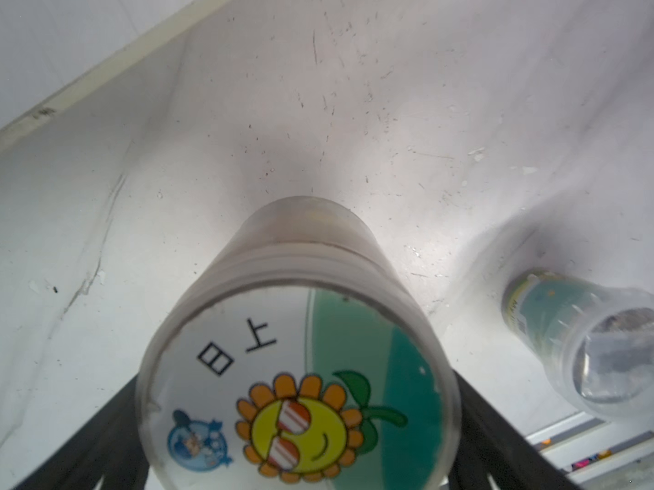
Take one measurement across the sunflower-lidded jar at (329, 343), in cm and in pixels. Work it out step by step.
Actual size ≈ 7.0 cm
Endpoints: (150, 343), (438, 343)
Size in pixels = 438 − 150 = 288 px
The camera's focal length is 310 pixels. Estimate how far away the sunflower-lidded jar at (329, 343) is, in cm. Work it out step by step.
Distance from the camera = focal length × actual size / size in pixels = 310 × 7.0 / 288 = 7.5 cm
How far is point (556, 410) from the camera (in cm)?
24.1
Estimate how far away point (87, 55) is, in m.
0.147
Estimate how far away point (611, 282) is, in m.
0.223
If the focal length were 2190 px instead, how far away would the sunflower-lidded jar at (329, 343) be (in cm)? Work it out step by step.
Distance from the camera = focal length × actual size / size in pixels = 2190 × 7.0 / 288 = 53.2 cm
